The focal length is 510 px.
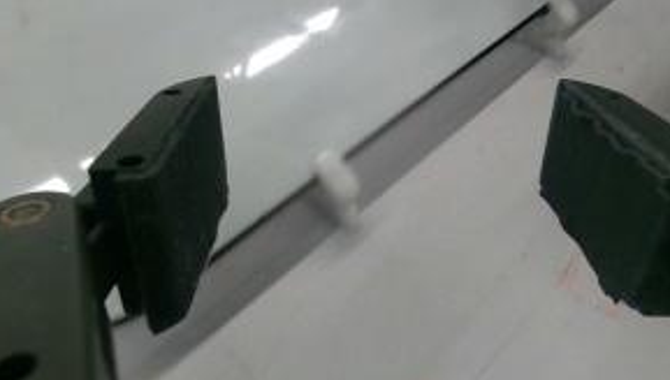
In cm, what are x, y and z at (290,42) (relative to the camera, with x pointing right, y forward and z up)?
(-1.9, 21.2, 6.3)

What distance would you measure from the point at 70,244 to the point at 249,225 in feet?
0.422

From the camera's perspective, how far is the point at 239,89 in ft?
0.661

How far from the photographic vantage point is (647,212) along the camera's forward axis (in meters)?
0.078

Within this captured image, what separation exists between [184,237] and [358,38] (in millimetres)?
162

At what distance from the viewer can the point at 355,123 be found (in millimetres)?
219

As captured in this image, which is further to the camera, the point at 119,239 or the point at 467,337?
the point at 467,337

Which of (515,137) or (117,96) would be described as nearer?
(117,96)

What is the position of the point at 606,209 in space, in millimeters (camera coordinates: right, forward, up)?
(49, 89, -4)

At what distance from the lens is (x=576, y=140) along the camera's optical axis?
9.6cm

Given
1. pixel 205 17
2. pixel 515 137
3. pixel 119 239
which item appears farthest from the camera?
pixel 515 137

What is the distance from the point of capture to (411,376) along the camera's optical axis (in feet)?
0.614

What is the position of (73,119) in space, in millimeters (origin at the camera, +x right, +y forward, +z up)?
(-91, 178, 25)

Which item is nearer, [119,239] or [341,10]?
[119,239]

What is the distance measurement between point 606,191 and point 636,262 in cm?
1.4

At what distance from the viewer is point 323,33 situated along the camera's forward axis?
0.218m

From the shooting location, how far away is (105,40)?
18.4cm

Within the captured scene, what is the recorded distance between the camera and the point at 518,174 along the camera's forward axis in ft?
0.785

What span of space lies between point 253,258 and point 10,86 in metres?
0.112

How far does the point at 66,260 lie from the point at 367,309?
152 mm

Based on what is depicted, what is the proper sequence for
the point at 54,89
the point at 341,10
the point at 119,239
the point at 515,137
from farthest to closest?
the point at 515,137
the point at 341,10
the point at 54,89
the point at 119,239

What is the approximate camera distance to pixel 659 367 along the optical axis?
0.180 m

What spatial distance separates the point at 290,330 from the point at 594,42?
247mm
